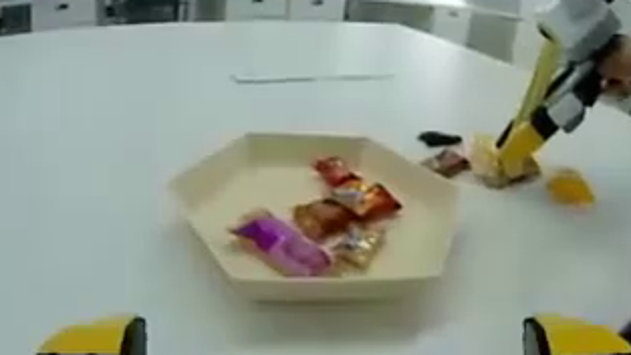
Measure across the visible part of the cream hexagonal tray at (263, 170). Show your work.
Real size ≈ 20.6 cm
Opposite edges: (186, 216), (456, 216)
Size in the image = 456 - 186 = 270 px
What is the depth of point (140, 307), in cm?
21.7
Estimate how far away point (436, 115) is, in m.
0.596
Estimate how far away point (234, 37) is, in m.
0.979
